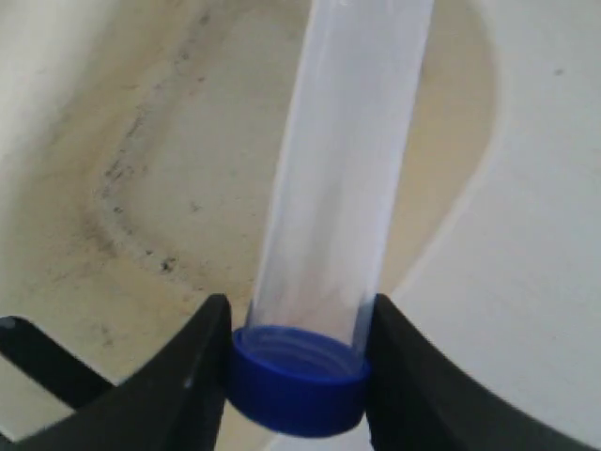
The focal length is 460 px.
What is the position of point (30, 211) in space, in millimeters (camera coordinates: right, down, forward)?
(-159, 3, 277)

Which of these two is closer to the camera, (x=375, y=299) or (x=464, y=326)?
(x=375, y=299)

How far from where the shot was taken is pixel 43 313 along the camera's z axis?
0.850 feet

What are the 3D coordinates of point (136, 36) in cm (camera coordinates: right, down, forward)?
(-9.3, -9.8, 26.8)

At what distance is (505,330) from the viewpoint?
0.950 ft

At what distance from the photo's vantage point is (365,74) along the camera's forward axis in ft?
0.401

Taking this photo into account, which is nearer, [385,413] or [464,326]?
[385,413]

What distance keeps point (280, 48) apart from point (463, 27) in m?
0.105

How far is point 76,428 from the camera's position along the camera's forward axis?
2.46 inches

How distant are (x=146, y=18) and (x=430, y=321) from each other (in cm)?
25.1

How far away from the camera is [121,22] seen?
0.250m

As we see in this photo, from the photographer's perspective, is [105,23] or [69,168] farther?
[69,168]

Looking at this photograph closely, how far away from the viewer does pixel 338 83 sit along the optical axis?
0.400 feet

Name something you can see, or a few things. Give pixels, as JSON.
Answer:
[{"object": "clear capped tube", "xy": [343, 169]}]

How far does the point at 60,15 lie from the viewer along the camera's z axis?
8.32 inches

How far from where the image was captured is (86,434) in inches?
2.39

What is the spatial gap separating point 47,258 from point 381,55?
0.838 feet
